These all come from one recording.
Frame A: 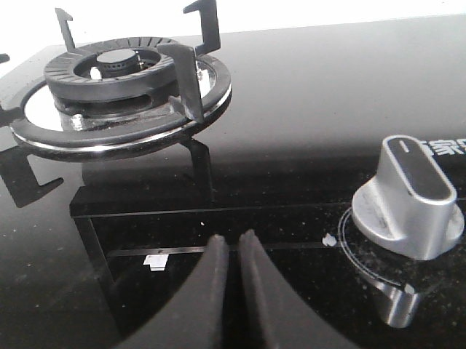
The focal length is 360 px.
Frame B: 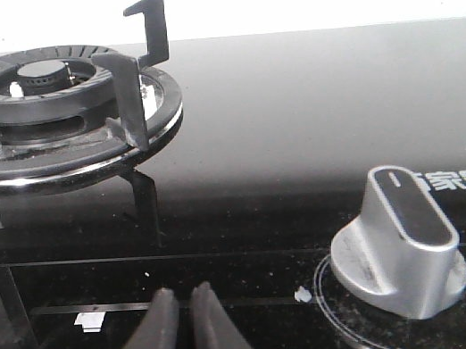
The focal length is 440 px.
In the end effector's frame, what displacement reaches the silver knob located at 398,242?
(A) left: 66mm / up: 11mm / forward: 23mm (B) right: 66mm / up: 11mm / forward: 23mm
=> (B) right: 66mm / up: 11mm / forward: 23mm
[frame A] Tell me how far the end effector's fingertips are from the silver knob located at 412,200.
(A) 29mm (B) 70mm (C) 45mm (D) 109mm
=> (B) 70mm
